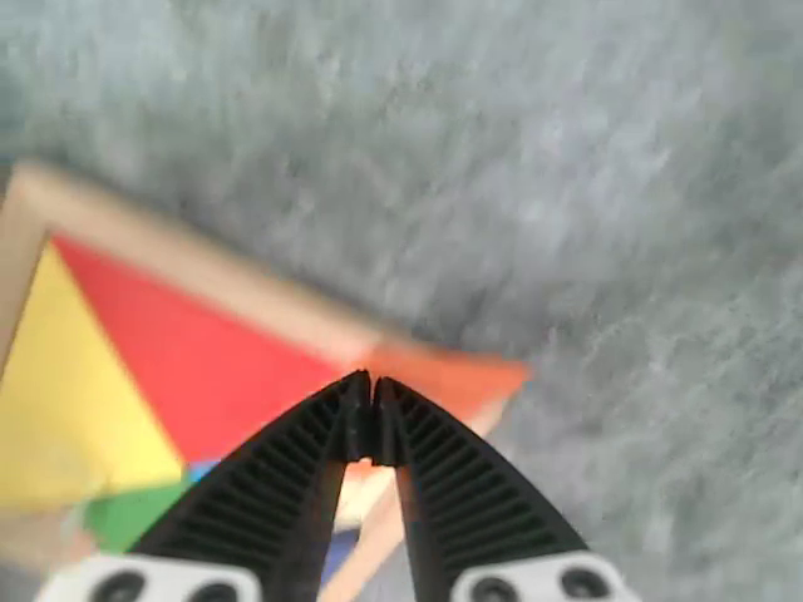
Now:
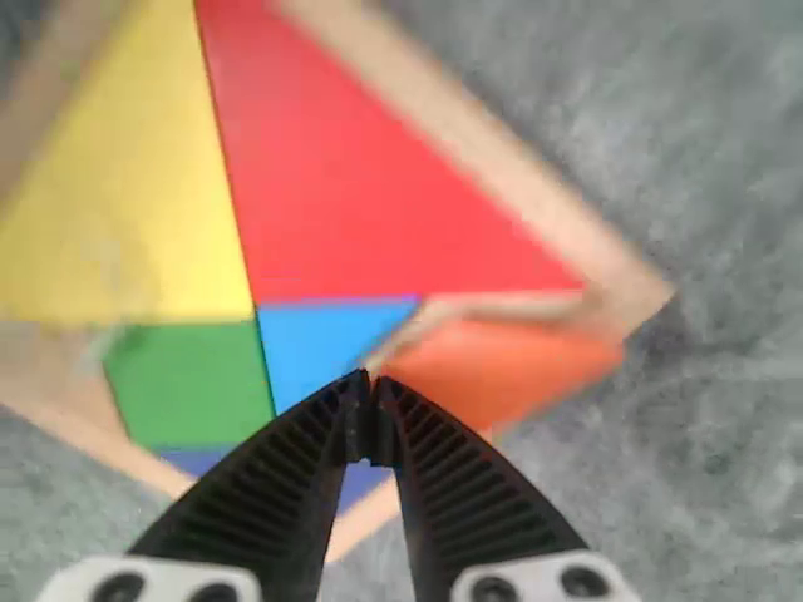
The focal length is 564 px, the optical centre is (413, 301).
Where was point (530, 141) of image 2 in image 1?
[360, 305]
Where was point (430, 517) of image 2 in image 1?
on the gripper
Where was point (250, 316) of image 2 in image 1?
[181, 476]
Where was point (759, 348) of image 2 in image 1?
[613, 420]
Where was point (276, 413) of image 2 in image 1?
hidden
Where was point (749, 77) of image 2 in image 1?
[519, 224]
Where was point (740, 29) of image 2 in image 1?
[498, 193]
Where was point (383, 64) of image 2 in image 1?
[226, 278]
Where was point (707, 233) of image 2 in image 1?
[530, 343]
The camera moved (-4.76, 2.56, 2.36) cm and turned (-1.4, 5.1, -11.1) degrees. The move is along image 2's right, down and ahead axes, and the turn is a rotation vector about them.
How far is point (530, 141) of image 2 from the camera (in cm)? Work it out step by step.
In image 1: (360, 305)
Lens distortion: small
Without the rotation = (360, 305) rotated by (1.4, -5.1, 11.1) degrees = (311, 276)
Shift in x = 311 - 530 = -219 px
Pixels from centre = 311 - 413 = -102 px
Depth = (focal length * move right - pixels from centre * move ahead) / shift = (564 * (-4.76) - (-102) * 2.36) / (-219) = (-2684.64 - (-240.72)) / (-219) = -2443.92 / (-219) = 11.2 cm
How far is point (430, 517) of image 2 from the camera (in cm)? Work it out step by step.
In image 1: it moves with the camera, so can't triangulate
Depth: about 8.8 cm
